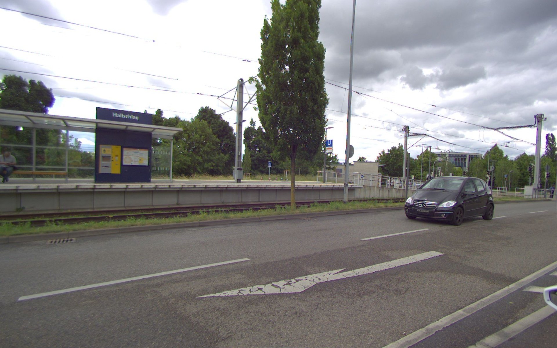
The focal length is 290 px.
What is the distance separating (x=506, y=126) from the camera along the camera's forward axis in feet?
99.3

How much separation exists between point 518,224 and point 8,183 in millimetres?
18067

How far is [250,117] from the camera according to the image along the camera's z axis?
11.7 m

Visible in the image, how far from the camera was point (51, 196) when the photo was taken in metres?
11.8

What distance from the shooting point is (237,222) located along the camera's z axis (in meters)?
8.58

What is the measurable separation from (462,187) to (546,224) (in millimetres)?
2762

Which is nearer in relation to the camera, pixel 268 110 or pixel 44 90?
pixel 268 110

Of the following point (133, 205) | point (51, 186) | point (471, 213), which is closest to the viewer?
point (471, 213)

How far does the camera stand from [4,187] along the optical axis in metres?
10.5

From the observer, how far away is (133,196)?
13.5m

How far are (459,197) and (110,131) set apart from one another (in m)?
15.5

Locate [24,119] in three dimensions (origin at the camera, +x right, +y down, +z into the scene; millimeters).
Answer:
(-11448, -2417, 12770)

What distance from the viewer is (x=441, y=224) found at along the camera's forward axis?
9.11 meters

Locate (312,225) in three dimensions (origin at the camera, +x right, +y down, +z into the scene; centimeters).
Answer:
(92, 138, 833)

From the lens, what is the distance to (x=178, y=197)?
1462cm

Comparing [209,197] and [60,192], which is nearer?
[60,192]

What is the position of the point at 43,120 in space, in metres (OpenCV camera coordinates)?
(-10.95, -2.45, 13.17)

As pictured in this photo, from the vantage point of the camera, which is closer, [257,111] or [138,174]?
[257,111]

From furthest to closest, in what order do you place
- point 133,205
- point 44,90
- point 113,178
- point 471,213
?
point 44,90, point 113,178, point 133,205, point 471,213

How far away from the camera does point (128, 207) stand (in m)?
12.1

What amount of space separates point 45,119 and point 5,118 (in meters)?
1.40

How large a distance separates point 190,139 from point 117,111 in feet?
85.3

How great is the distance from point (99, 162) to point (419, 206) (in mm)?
14571
